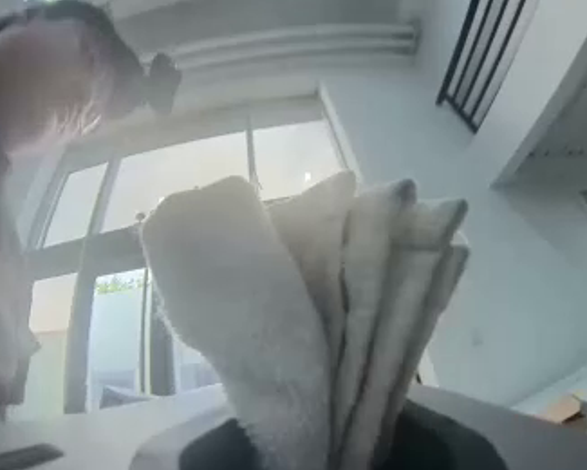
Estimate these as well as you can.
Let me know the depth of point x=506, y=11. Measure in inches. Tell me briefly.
Point x=506, y=11 lies at roughly 60.5 inches from the camera.
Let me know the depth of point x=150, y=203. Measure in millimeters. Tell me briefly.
The distance from the camera to point x=150, y=203 is 2658 millimeters.
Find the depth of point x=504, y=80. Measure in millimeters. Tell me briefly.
From the viewpoint of this photo, point x=504, y=80 is 1665 millimeters away.
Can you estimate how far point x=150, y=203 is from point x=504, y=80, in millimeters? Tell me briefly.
The 3D distance between point x=504, y=80 and point x=150, y=203 comes to 3416 millimeters.
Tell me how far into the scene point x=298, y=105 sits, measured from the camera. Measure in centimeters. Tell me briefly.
The z-distance from the camera to point x=298, y=105 is 338.9 centimeters.
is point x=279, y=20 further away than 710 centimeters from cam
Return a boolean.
false
